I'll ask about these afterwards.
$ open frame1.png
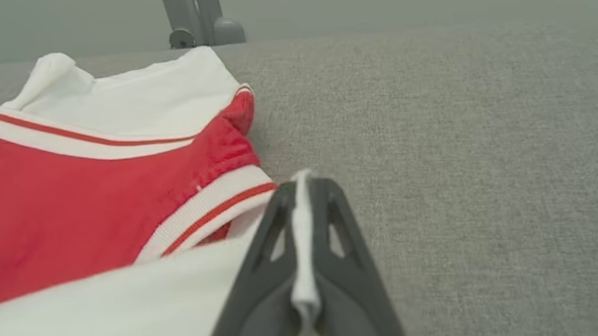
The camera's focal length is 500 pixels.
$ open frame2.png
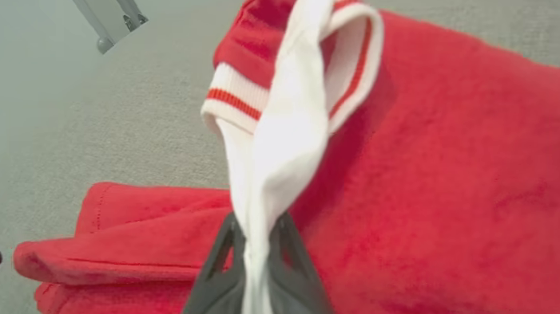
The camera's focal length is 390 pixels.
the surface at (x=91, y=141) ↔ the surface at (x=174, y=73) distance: 10 centimeters
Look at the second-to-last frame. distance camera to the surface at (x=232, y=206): 19 centimeters
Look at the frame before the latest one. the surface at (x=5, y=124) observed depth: 26 centimeters
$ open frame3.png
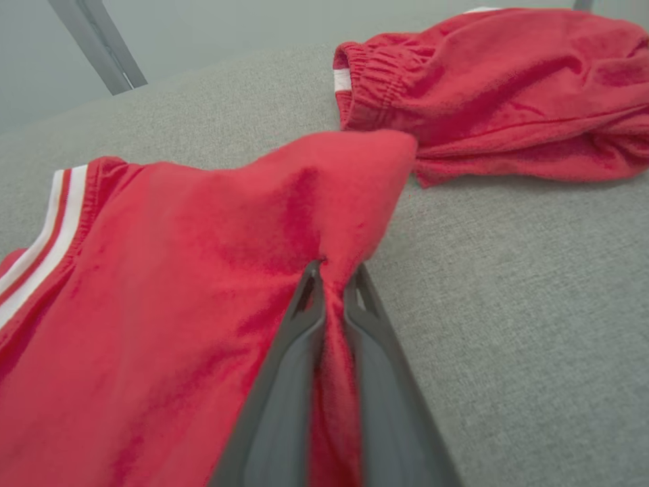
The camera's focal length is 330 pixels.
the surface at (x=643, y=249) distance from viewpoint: 14 centimeters
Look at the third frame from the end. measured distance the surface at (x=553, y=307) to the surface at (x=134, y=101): 23 centimeters
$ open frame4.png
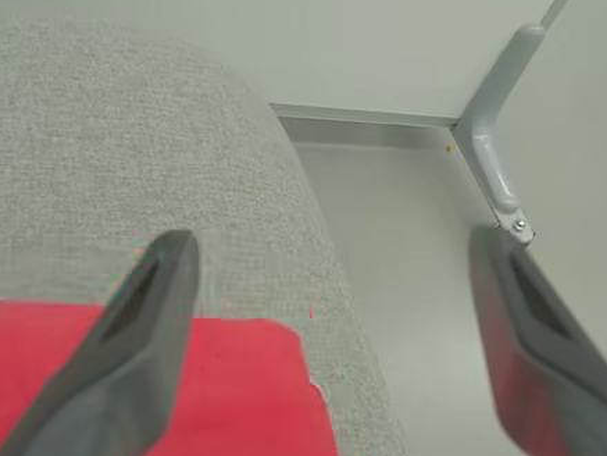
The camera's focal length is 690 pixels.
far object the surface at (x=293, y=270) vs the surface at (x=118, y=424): The surface at (x=293, y=270)
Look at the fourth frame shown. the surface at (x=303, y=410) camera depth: 22 centimeters
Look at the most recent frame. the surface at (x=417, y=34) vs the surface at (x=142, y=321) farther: The surface at (x=417, y=34)
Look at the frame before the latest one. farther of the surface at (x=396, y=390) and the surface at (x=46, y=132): The surface at (x=46, y=132)
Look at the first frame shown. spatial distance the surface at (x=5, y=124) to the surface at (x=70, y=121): 3 centimeters
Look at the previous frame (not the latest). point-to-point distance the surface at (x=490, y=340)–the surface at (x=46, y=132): 42 centimeters
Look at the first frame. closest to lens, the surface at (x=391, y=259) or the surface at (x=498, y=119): The surface at (x=391, y=259)
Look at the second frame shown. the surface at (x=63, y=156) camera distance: 35 centimeters
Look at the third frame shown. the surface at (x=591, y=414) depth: 11 centimeters
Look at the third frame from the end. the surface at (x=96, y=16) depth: 105 centimeters
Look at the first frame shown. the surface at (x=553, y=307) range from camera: 18 centimeters
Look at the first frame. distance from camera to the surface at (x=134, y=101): 28 centimeters
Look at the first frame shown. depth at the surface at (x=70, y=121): 27 centimeters
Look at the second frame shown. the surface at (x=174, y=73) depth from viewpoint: 38 centimeters
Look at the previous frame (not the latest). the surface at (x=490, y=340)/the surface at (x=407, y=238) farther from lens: The surface at (x=407, y=238)
